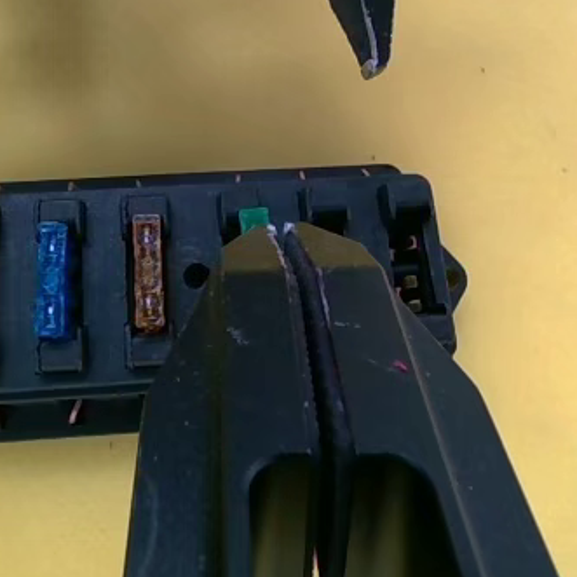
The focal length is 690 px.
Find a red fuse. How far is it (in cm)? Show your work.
Pixel: (149, 312)
Endpoints: (147, 215), (150, 333)
Apparent size = sqrt((150 - 147)^2 + (333 - 215)^2) = 118 px
Actual size: about 2.0 cm
Distance from the camera = focal length * actual size / apparent size = 690 * 2.0 / 118 = 11.7 cm
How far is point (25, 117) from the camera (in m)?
0.153
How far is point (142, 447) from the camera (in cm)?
6.2
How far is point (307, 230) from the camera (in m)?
0.101
